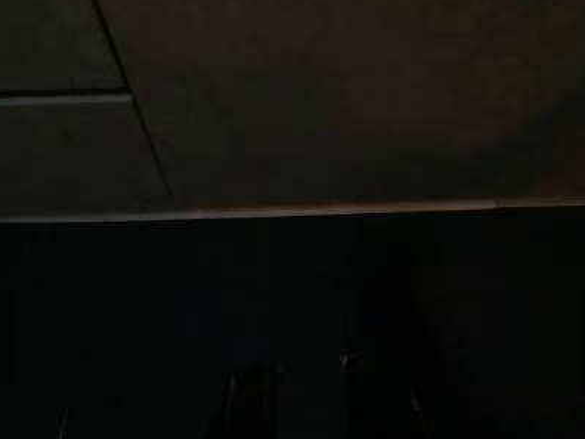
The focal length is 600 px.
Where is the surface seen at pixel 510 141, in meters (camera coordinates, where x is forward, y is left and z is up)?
(0.516, -0.183, 0.065)

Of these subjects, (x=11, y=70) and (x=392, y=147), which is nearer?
(x=11, y=70)

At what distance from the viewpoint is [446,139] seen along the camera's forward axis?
50.8cm

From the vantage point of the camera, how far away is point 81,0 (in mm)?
305

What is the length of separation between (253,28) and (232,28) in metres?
0.012

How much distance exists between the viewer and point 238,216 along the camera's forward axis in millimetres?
727

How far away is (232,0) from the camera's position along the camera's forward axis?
0.315 metres

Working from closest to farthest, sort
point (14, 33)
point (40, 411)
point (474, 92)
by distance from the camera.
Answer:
1. point (14, 33)
2. point (474, 92)
3. point (40, 411)

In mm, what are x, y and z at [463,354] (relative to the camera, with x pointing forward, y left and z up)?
(720, -206, -163)

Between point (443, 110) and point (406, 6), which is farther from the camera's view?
point (443, 110)

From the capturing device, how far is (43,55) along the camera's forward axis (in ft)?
1.146

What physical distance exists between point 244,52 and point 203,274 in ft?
1.313

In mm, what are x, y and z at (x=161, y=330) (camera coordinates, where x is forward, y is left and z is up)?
(702, 155, -132)

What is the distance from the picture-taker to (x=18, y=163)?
504 mm

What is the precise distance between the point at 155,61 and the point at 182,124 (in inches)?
3.57

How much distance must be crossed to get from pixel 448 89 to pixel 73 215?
1.461 ft

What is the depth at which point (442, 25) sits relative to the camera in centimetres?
34.8

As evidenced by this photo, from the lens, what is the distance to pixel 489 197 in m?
0.671

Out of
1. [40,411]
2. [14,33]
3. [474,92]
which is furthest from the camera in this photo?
[40,411]

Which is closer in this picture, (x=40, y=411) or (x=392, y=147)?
(x=392, y=147)

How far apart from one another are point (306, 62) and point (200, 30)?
0.073m

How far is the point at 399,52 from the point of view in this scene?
371 millimetres

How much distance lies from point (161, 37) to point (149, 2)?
0.033 metres
